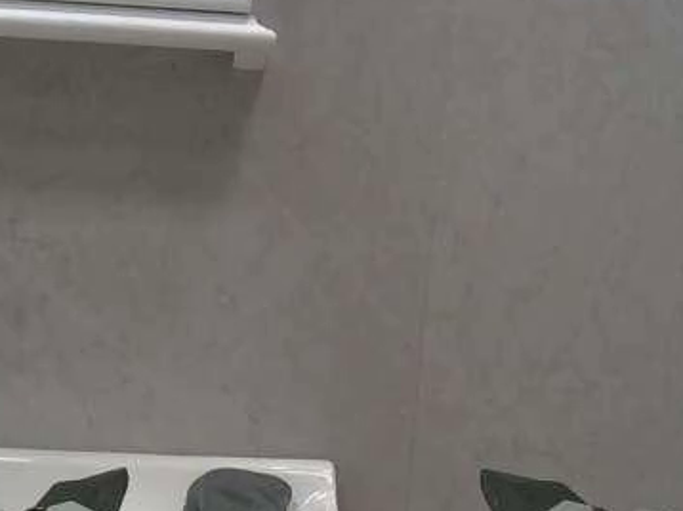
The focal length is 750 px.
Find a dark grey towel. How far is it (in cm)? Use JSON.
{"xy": [231, 510], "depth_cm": 62.5}
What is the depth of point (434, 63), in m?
0.67
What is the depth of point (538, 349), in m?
0.72
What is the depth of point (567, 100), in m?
0.68
